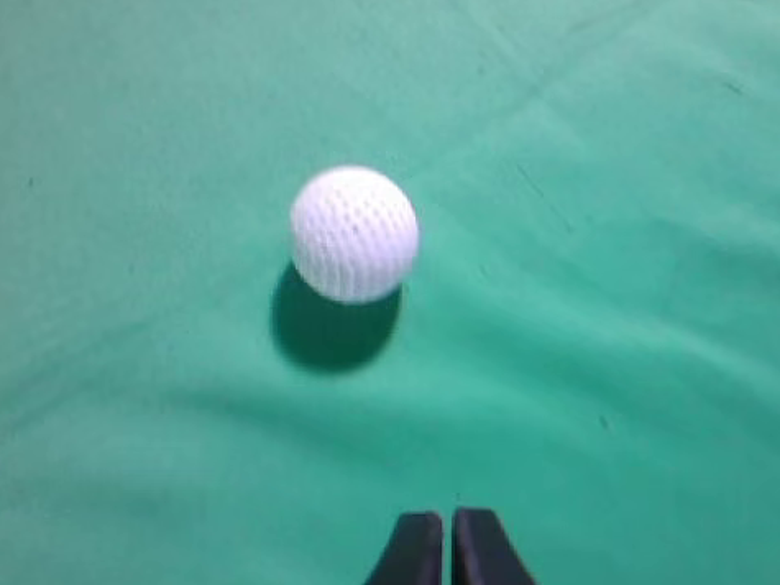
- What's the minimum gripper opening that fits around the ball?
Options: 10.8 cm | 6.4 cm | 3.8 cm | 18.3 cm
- 3.8 cm
